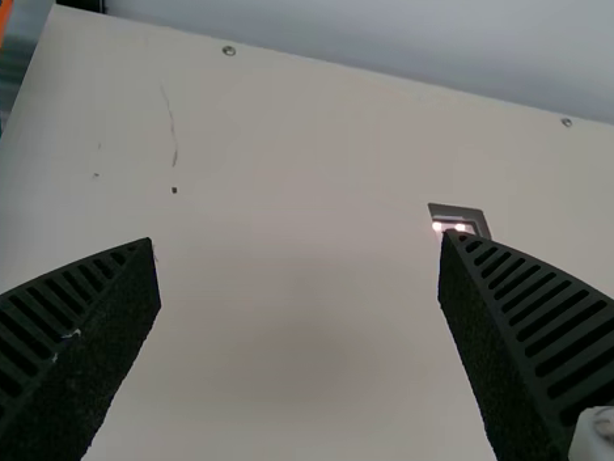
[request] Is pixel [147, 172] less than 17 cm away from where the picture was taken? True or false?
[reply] false
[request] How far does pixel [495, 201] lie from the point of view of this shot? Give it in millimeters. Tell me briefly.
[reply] Relative to the camera, pixel [495, 201] sits at a depth of 514 mm.
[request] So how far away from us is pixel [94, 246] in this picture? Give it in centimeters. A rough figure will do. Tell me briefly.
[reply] The camera sees pixel [94, 246] at a depth of 36 cm.
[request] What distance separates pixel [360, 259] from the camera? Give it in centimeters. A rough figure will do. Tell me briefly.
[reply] Pixel [360, 259] sits 42 cm from the camera.
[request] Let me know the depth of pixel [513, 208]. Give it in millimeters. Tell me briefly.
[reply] Pixel [513, 208] has a depth from the camera of 515 mm.
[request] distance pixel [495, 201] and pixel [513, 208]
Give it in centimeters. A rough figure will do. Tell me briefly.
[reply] From pixel [495, 201] to pixel [513, 208] it is 2 cm.
